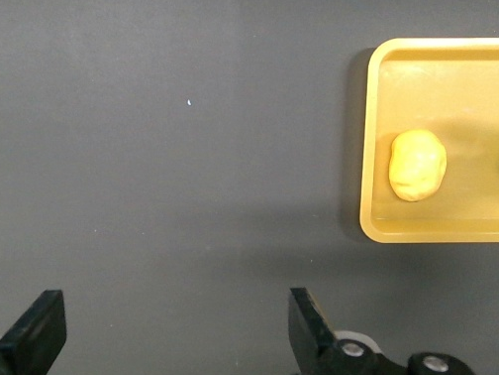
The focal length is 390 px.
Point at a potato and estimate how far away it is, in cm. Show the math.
Position in the image: (417, 166)
Endpoints: (417, 129), (417, 200)
Span in pixels = 200 - 129 = 71 px
Actual span ~ 9.0 cm
Distance from the camera = focal length * actual span / span in pixels = 390 * 9.0 / 71 = 49.4 cm
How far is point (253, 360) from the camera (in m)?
0.563
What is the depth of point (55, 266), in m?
0.542
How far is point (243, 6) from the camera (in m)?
0.489
